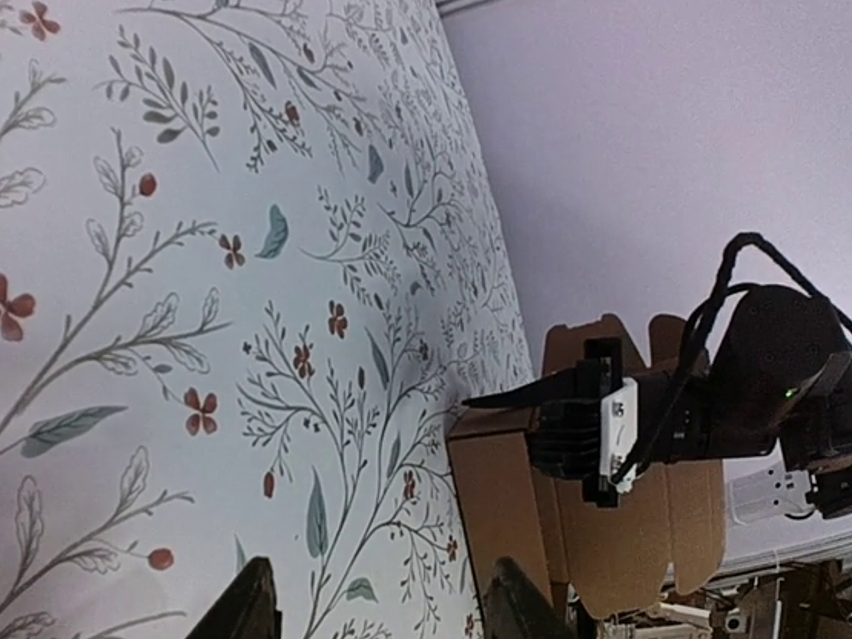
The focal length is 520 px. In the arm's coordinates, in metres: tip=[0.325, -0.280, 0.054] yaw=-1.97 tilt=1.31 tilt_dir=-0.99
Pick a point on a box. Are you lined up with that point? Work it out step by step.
Box: at (619, 553)
Where the gripper would land if it went straight down: (177, 570)
Gap right in the image: about 0.347 m
Gap up in the image: about 0.006 m
Image right, in the arm's axes = (cos(yaw), sin(yaw)) = (cos(-1.97), sin(-1.97)) = (-0.389, -0.921)
Image up, in the arm's axes = (-sin(yaw), cos(yaw)) = (0.921, -0.389)
Move = gap right * image right + gap up * image up = 0.347 * (-0.389, -0.921) + 0.006 * (0.921, -0.389) = (-0.129, -0.322) m
New position = tip + move = (0.325, -0.280) + (-0.129, -0.322) = (0.196, -0.602) m
Distance to move = sqrt((-0.129)^2 + (-0.322)^2) = 0.347 m
Lined up (within 0.02 m)? 0.347 >= 0.02, so no
